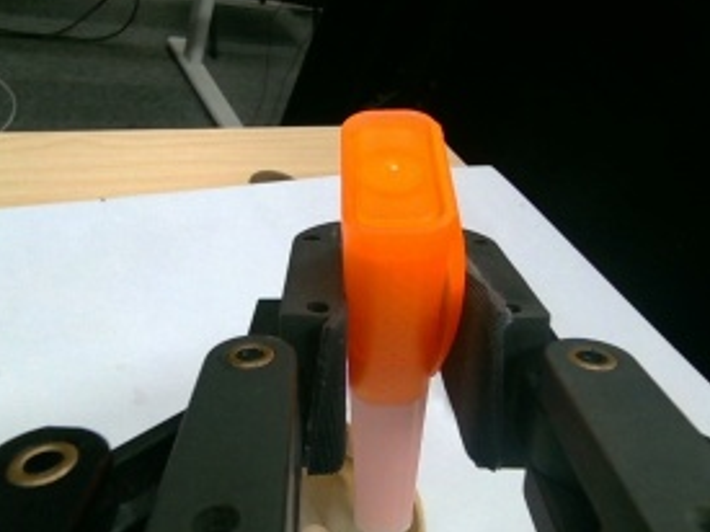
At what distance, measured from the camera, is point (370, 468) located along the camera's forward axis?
0.120 m

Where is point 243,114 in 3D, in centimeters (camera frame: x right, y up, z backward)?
(-32.6, 44.4, -164.6)

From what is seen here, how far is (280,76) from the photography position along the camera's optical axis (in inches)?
74.76

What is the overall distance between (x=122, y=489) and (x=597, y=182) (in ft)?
3.149

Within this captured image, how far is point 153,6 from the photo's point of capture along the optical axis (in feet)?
6.259

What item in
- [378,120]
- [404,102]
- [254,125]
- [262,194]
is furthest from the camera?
[254,125]

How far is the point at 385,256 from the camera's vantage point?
0.084 m

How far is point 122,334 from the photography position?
0.293 meters

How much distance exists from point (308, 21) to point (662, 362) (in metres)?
2.187

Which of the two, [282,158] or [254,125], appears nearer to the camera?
[282,158]

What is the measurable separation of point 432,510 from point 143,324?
7.16 inches

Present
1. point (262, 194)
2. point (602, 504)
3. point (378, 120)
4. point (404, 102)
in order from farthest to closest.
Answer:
point (404, 102) > point (262, 194) > point (378, 120) > point (602, 504)

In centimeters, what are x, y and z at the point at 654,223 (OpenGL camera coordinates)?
(45.3, 6.5, -84.5)

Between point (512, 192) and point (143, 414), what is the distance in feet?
1.388

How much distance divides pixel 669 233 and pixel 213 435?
35.91 inches

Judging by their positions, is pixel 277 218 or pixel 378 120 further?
pixel 277 218

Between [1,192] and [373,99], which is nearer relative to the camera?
[1,192]

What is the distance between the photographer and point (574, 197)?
94.8 centimetres

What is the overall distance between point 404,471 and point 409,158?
6.8 cm

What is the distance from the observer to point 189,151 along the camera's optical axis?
1.492 feet

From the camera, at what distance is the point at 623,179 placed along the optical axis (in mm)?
877

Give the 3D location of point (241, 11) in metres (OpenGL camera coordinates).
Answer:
(-0.433, 0.972, -2.136)

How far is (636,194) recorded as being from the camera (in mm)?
862
